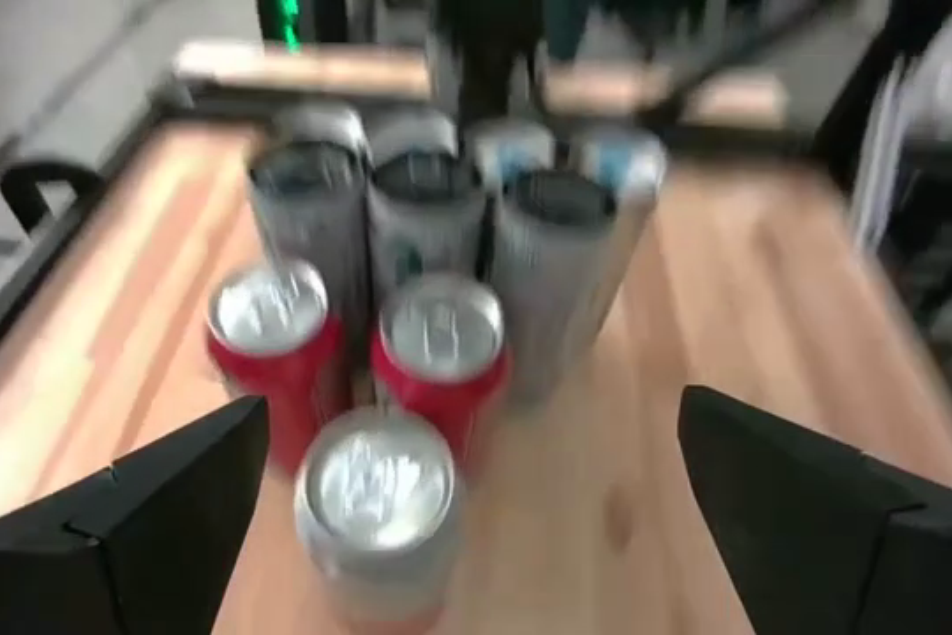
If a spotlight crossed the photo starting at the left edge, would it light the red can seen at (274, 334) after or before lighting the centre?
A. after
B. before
B.
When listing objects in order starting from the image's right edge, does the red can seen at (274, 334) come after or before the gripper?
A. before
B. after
B.
